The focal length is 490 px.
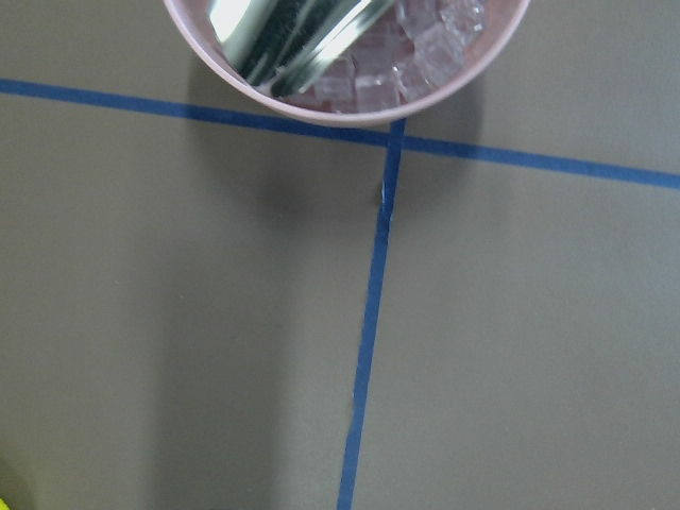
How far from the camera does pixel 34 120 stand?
35.2 centimetres

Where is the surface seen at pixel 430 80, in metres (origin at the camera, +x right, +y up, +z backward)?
(0.055, 0.107, -0.302)

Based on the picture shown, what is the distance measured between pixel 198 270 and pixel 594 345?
28.8cm

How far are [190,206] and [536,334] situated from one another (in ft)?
0.86

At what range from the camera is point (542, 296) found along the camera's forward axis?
351mm

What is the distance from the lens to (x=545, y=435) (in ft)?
1.15

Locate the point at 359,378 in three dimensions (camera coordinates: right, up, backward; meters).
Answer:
(0.013, -0.089, -0.349)

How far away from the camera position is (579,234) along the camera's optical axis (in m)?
0.35

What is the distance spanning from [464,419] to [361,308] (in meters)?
0.11

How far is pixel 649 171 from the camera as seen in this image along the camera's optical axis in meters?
0.35

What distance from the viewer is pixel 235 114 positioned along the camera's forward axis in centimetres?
35.3

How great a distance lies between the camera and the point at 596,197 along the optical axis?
1.157ft

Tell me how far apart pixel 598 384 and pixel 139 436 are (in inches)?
12.93

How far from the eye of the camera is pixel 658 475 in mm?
348

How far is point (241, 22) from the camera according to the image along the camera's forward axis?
11.04 inches

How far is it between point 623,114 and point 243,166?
0.906 feet

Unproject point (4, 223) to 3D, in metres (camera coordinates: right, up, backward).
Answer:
(-0.241, 0.021, -0.351)

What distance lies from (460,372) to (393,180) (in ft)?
0.48
